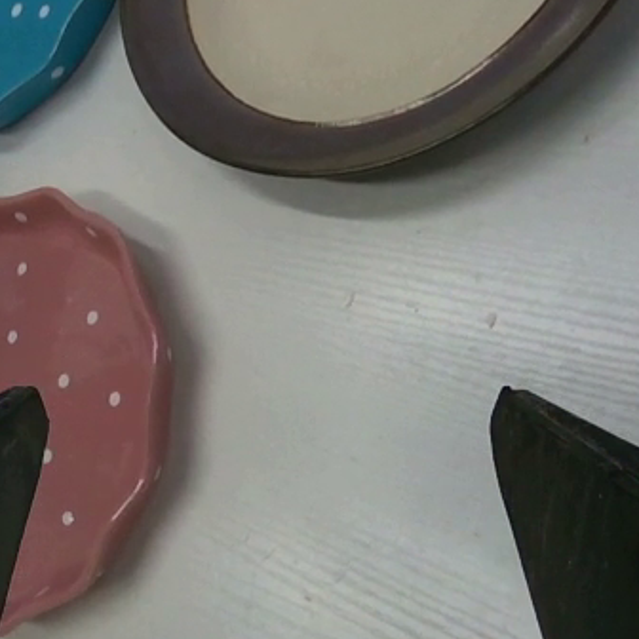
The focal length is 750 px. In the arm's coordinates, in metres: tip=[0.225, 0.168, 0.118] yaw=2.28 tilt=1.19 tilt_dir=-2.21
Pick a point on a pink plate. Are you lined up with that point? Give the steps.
Pink plate: at (23, 360)
Spot straight below the gripper: (442, 447)
Offset right in the image: about -0.196 m
Offset up in the image: about 0.048 m
Image right, in the arm's axes = (cos(yaw), sin(yaw)) = (cos(2.28), sin(2.28)) = (-0.651, 0.759)
Image up, in the arm's axes = (-sin(yaw), cos(yaw)) = (-0.759, -0.651)
Move = offset right * image right + offset up * image up = -0.196 * (-0.651, 0.759) + 0.048 * (-0.759, -0.651) = (0.091, -0.180) m
New position = tip + move = (0.225, 0.168) + (0.091, -0.180) = (0.316, -0.012) m
Length of the move = sqrt(0.091^2 + (-0.180)^2) = 0.202 m
Lined up (within 0.02 m)? 0.202 >= 0.02, so no
